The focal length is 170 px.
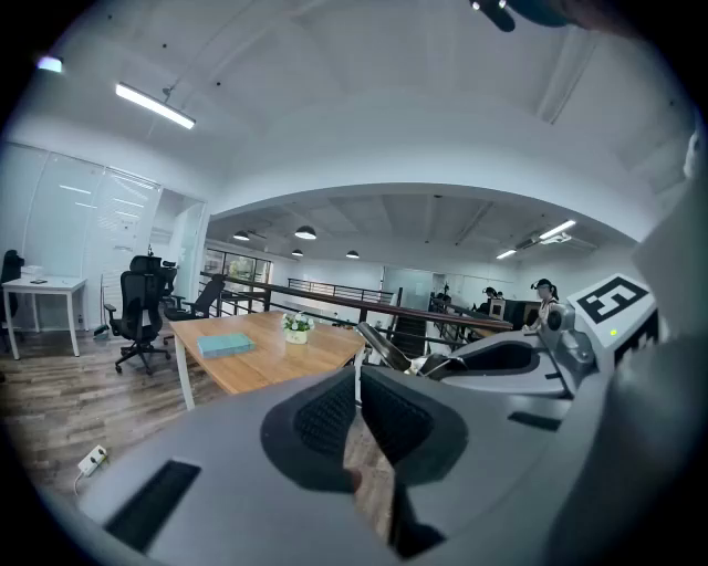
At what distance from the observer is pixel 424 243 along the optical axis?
4.959m

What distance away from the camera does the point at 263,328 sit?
98.3cm

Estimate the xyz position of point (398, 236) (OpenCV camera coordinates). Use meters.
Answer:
(1.430, -1.505, 5.137)

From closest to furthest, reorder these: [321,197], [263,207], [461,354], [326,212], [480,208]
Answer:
[461,354]
[321,197]
[263,207]
[480,208]
[326,212]

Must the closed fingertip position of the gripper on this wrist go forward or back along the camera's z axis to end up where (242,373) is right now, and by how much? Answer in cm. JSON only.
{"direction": "forward", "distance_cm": 39.5}

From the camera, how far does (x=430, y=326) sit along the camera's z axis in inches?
166.34

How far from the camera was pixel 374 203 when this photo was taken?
3649 mm

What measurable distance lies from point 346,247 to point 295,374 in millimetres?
5241

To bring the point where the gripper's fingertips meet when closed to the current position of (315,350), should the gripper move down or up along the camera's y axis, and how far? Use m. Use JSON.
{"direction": "down", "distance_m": 0.300}

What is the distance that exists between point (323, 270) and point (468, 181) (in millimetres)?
5082

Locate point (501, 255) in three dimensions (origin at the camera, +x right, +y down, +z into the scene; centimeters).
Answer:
(446.2, -82.1, 406.3)

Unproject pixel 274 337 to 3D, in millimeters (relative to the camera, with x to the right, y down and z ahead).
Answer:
(-455, 316, 887)

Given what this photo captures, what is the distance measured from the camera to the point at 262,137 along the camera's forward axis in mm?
2013

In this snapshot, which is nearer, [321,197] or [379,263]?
[321,197]

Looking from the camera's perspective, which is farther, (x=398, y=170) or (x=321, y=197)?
(x=321, y=197)

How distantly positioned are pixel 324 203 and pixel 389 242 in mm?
2425

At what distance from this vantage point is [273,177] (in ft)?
6.092

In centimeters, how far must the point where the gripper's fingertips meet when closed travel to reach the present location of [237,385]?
58.2

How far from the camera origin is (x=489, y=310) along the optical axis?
70.60 inches

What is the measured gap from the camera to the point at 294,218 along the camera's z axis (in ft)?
15.399

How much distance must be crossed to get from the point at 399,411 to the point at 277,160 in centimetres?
271.8

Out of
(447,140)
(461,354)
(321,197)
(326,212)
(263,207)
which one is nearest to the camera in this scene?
(461,354)

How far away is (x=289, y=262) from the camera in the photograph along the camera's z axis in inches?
236.09

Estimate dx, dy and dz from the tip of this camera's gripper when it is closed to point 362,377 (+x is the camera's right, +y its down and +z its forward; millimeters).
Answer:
(-3, 8, -10)

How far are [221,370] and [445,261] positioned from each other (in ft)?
18.072

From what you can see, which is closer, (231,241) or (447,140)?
(447,140)

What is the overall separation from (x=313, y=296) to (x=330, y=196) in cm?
106.1
